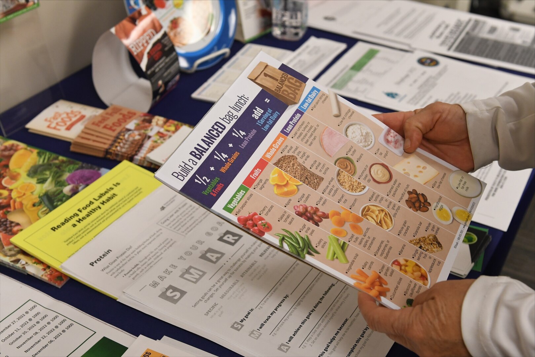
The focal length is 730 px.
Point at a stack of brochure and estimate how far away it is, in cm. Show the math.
Pixel: (128, 136)
Endpoints: (72, 140), (186, 135)
Apparent size = sqrt((186 - 72)**2 + (140 - 135)**2) = 114 px
Actual size ~ 14.0 cm
Depth = focal length * actual size / apparent size = 730 * 14.0 / 114 = 89.6 cm
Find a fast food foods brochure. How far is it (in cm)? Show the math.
Pixel: (326, 183)
Endpoints: (200, 122), (457, 248)
Apparent size = sqrt((457 - 200)**2 + (248 - 122)**2) = 286 px
Actual size ~ 26.5 cm
Depth = focal length * actual size / apparent size = 730 * 26.5 / 286 = 67.6 cm
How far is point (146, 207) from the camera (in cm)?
80.4
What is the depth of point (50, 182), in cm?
84.2
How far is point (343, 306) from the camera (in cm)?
70.0
